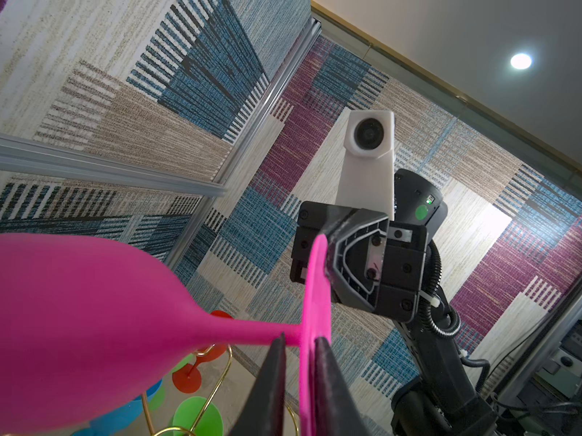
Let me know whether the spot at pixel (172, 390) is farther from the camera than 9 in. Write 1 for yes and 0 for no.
1

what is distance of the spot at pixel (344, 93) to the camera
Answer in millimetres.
736 mm

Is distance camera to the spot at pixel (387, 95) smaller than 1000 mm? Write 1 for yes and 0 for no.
1

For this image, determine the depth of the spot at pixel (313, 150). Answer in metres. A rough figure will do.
0.76 m

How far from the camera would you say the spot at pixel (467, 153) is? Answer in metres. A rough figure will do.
0.67 m

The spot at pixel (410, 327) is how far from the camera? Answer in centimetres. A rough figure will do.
28 cm

